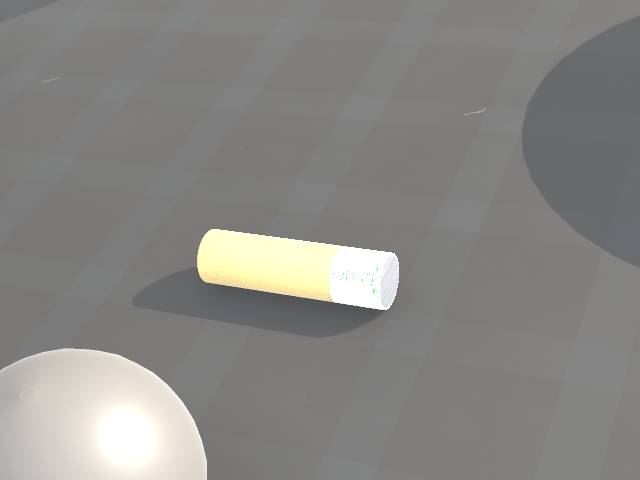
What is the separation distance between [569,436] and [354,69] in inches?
8.44

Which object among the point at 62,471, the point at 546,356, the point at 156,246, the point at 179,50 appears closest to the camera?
the point at 62,471

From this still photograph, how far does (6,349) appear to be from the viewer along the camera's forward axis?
362mm

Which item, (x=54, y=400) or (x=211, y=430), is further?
(x=211, y=430)

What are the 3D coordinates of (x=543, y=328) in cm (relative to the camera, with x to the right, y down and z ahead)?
(6.8, 2.7, 32.6)

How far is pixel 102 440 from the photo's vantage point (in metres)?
0.242

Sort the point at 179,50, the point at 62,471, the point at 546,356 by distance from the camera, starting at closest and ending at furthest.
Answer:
the point at 62,471 < the point at 546,356 < the point at 179,50

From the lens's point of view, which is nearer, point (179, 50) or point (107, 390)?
point (107, 390)

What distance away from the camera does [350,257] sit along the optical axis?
338 millimetres

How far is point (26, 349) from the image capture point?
36.0 centimetres

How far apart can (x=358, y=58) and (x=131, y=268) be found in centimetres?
14.7

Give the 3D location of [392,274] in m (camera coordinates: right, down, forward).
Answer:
(0.023, 0.011, 0.342)

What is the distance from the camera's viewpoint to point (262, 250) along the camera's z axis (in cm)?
34.9

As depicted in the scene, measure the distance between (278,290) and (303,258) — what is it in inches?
0.59

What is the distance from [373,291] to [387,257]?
0.039 ft

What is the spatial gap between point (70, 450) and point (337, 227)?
0.162 metres

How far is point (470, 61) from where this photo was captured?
44.8cm

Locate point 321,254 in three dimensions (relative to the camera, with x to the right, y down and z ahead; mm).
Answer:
(0, 5, 342)

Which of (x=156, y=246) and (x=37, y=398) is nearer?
(x=37, y=398)

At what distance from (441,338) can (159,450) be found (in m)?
0.112

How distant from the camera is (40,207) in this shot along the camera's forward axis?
0.422 meters

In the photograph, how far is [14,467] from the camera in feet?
0.778

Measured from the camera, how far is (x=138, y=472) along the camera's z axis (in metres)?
0.243
